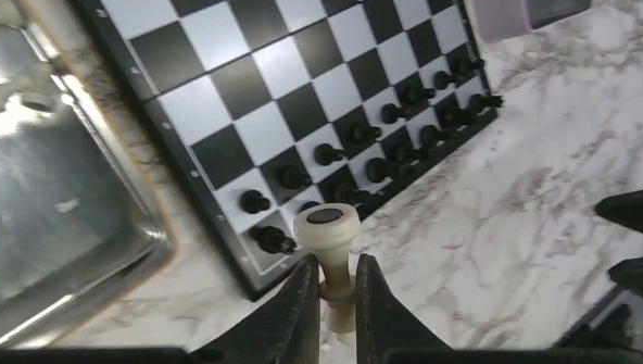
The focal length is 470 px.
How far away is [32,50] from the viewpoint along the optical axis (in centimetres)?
25.8

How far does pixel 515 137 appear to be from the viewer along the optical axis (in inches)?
18.56

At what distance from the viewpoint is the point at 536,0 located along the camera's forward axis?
1.323 feet

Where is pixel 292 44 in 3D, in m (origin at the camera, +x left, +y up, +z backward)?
(0.018, 0.091, -0.318)

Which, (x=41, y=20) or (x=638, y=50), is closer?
(x=41, y=20)

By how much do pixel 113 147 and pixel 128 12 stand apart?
7.4 centimetres

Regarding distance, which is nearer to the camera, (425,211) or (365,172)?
(365,172)

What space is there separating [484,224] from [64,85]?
36.7cm

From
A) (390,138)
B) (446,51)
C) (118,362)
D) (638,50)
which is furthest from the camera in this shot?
(638,50)

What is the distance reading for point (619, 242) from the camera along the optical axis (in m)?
0.61

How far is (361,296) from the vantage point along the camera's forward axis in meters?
0.11

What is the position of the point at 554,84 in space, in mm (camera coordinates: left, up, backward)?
(-258, 108, -502)

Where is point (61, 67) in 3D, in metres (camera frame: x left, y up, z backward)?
(0.137, 0.060, -0.263)

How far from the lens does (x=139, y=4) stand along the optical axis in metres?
0.27

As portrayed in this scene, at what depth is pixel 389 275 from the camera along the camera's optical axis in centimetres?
39.4

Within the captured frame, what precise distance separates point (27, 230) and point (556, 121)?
1.626 feet

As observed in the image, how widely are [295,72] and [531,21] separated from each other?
0.23 meters

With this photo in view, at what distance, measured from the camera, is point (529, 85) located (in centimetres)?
47.9

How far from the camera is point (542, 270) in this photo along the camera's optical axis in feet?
1.69

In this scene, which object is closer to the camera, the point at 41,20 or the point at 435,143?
the point at 41,20

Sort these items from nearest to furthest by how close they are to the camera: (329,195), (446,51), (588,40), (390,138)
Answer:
(329,195), (390,138), (446,51), (588,40)

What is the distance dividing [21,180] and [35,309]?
2.73 inches

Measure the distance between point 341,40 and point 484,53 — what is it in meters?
0.17
